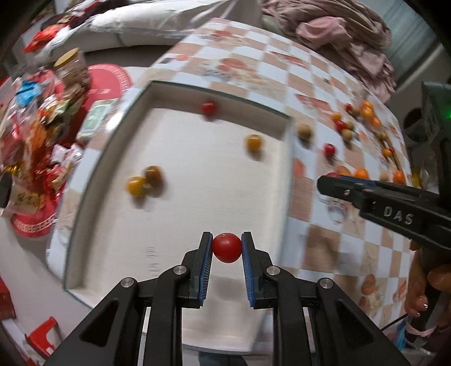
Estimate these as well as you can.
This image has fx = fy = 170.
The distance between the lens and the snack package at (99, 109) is three hundred forty-six millimetres.
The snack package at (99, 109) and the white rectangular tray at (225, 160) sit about four hundred twenty-five millimetres from each other.
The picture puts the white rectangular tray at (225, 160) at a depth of two hundred ten millimetres.
